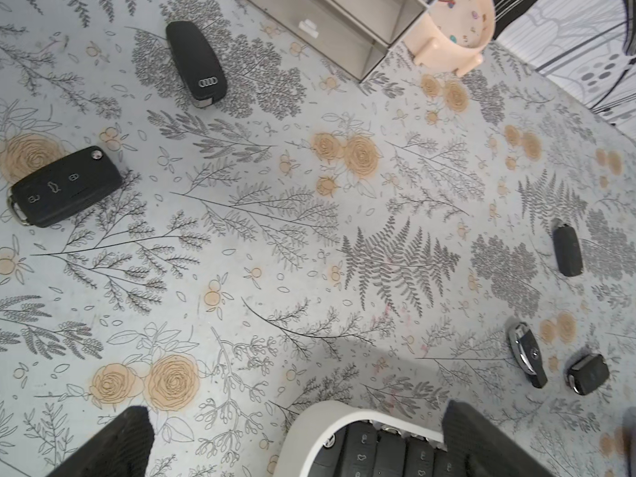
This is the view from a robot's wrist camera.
Since the Audi fob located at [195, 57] won't move, the car key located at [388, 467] must go to the left in the image to meet it.
Toward the Audi fob, the car key must move in the image in this vertical direction: up.
